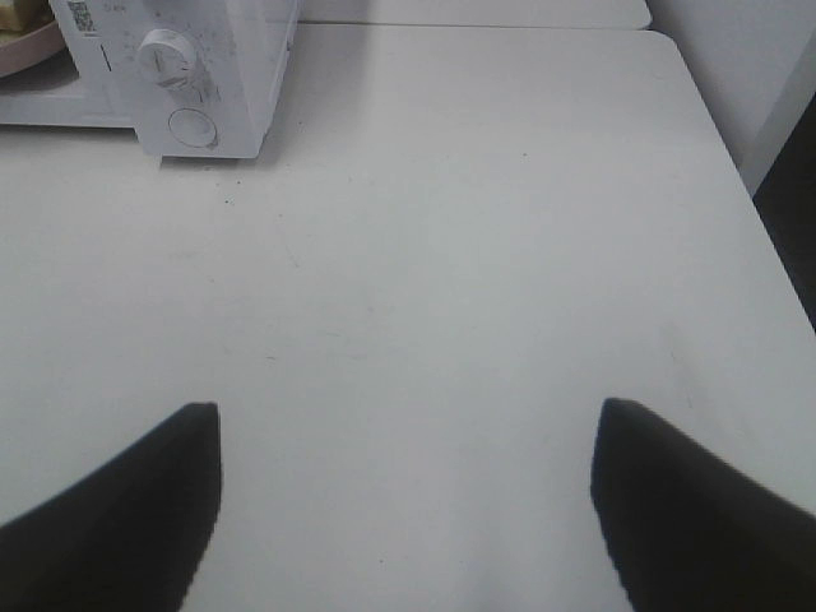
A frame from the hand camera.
**Question:** Which way along the left-right axis of the frame is the hand from the microwave at pixel x=185, y=73?
**Answer:** right

**Question:** Robot gripper question: is the qr sticker at pixel x=83, y=28 more than 30 cm from the fingertips in a straight line?
**Answer:** yep

**Question:** Does a 20 cm forward stroke of the gripper leave the fingertips short of the microwave at pixel x=185, y=73?
**Answer:** yep

